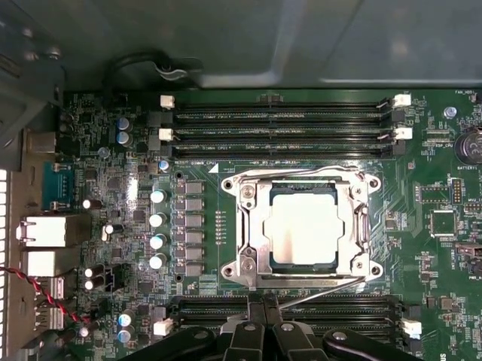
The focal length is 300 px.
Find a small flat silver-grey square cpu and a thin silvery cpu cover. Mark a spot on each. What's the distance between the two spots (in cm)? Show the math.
Small flat silver-grey square cpu: pixel (304, 228), depth ≈ 18.4 cm
Thin silvery cpu cover: pixel (251, 226), depth ≈ 18.7 cm
Gap in the image plane ≈ 3.2 cm
Depth gap = 18.7 − 18.4 = 0.3 cm
Total distance = √(gap in the image plane² + depth gap²) = √(3.2² + 0.3²) = 3.2 cm
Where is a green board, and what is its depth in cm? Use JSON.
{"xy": [430, 256], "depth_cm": 19.0}
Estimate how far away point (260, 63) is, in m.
0.170
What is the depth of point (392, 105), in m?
0.181
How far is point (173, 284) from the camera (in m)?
0.191
